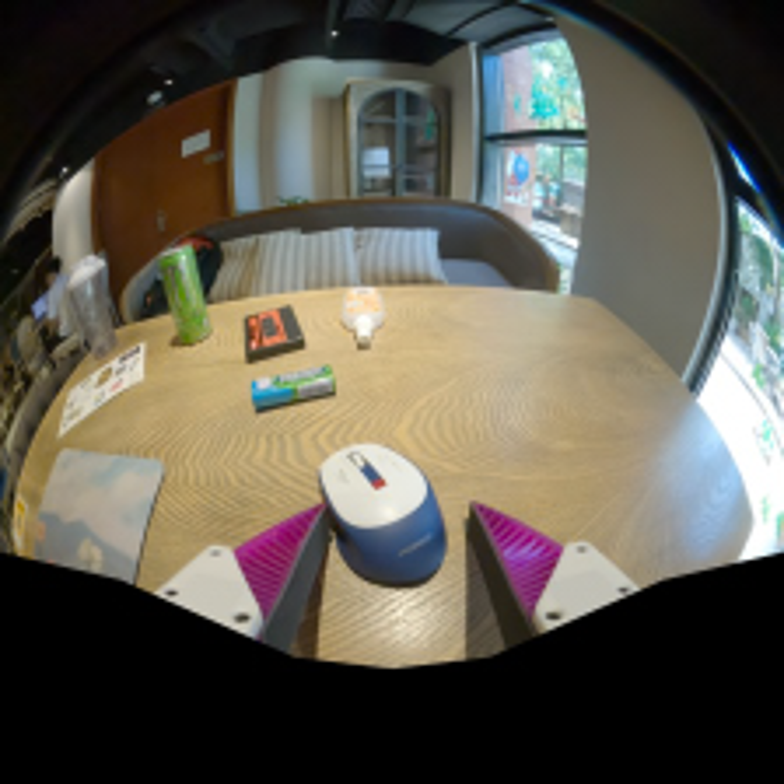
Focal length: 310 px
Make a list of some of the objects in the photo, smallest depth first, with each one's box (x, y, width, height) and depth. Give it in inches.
- blue green tube package: [252, 364, 84, 46], 10.8 in
- green can: [158, 245, 52, 101], 12.6 in
- black and red cassette: [245, 304, 59, 60], 14.8 in
- small white bottle: [343, 287, 42, 59], 16.0 in
- striped pillow: [259, 228, 101, 66], 42.5 in
- striped pillow: [357, 228, 91, 59], 42.6 in
- striped pillow: [206, 228, 92, 76], 43.6 in
- gray sofa: [119, 200, 441, 122], 49.9 in

